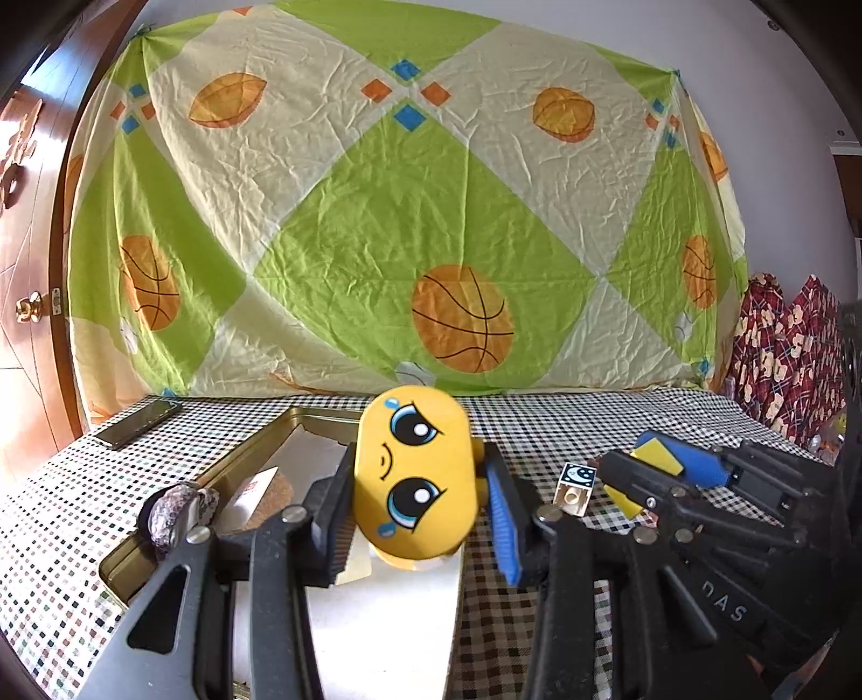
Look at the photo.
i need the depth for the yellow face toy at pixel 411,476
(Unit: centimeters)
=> 9.7 centimeters from the camera.
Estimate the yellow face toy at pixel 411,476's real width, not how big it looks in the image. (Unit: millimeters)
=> About 38 millimeters.
